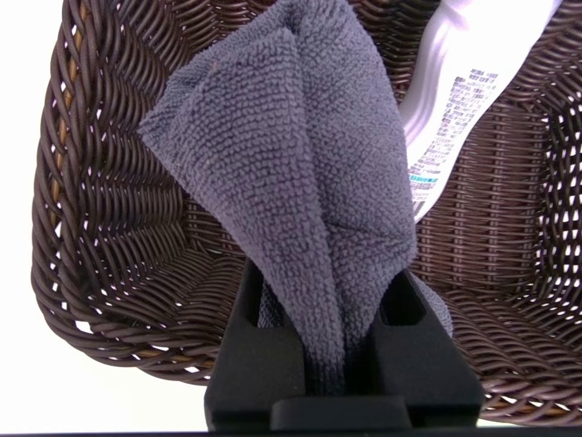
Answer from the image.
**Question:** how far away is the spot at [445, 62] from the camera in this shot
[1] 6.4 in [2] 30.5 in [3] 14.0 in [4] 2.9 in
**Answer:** [1]

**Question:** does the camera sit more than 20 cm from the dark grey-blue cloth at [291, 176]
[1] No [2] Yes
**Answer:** [1]

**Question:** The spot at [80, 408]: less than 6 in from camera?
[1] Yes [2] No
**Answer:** [2]

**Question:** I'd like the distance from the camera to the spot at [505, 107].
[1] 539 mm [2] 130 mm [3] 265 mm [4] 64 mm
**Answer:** [3]

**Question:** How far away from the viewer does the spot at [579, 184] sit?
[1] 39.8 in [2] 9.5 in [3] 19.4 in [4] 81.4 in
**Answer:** [2]

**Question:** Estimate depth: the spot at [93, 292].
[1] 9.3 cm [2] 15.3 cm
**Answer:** [2]

